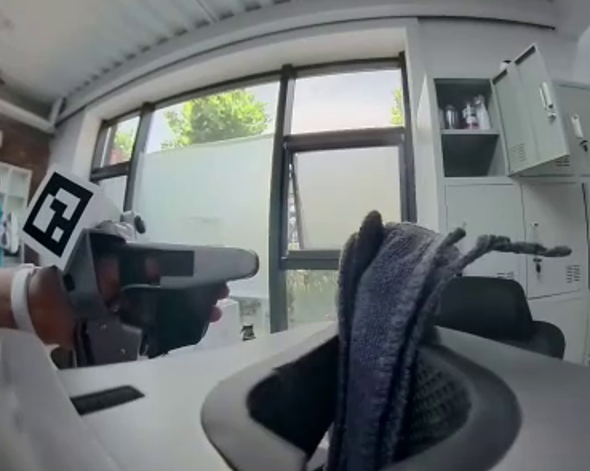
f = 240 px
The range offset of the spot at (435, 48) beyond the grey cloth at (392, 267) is 1.04 meters.
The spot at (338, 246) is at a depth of 1.73 meters.
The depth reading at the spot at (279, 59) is 1.73 meters.
